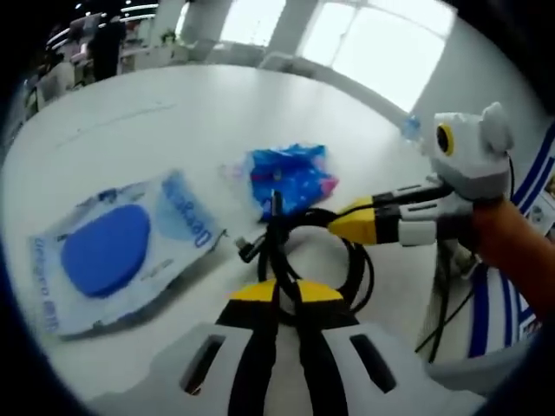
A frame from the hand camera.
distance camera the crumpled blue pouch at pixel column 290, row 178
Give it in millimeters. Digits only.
224
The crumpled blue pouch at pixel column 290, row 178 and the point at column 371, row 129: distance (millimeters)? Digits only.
645
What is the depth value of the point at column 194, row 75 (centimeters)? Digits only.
49.8
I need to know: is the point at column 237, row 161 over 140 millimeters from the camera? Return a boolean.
true
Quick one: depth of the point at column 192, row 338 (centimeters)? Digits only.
5.0
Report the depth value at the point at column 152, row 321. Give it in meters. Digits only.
0.086
